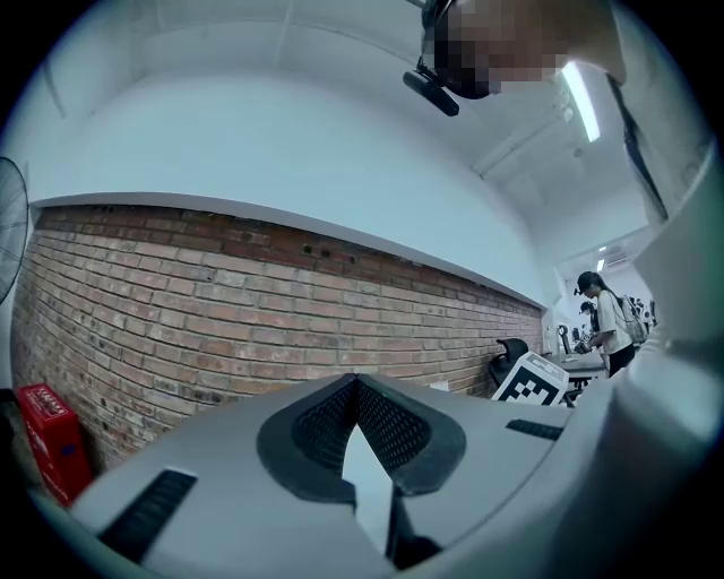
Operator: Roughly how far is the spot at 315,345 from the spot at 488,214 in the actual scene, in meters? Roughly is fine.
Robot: Straight line: 1.87 meters.
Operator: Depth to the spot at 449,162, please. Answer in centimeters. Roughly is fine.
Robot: About 131 centimeters.
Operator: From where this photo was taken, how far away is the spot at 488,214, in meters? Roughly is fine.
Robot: About 1.38 meters.
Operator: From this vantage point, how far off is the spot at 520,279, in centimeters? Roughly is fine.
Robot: The depth is 140 centimeters.
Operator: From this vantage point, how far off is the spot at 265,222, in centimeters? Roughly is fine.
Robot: Around 65 centimeters.
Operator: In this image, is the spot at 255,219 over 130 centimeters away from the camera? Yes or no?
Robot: No
